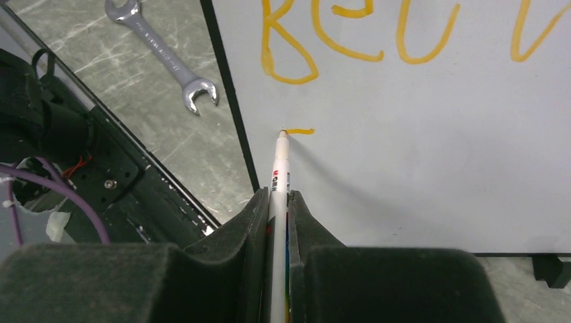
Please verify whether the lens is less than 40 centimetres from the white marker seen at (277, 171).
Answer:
Yes
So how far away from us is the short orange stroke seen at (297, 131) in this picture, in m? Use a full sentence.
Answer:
The short orange stroke seen at (297, 131) lies at roughly 0.183 metres from the camera.
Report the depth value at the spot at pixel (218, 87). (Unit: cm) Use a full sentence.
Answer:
The range from the camera to the spot at pixel (218, 87) is 36.0 centimetres.
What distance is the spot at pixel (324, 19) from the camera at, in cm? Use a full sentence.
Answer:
Seen from the camera, the spot at pixel (324, 19) lies at a depth of 13.8 centimetres.
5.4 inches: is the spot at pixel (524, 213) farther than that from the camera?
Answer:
Yes
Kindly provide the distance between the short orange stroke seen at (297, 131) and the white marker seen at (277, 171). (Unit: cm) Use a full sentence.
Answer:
The short orange stroke seen at (297, 131) and the white marker seen at (277, 171) sit about 4.0 centimetres from each other.
